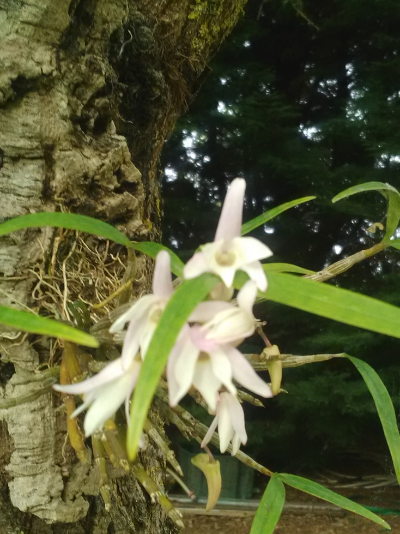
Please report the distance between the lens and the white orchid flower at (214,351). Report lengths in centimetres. approximately 19.7cm
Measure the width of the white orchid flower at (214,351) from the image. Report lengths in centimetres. approximately 3.4cm
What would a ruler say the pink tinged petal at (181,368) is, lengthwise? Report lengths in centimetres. approximately 2.5cm
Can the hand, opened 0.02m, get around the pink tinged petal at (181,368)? yes
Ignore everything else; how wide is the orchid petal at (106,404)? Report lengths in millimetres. approximately 8mm
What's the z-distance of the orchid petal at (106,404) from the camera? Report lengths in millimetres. approximately 206mm
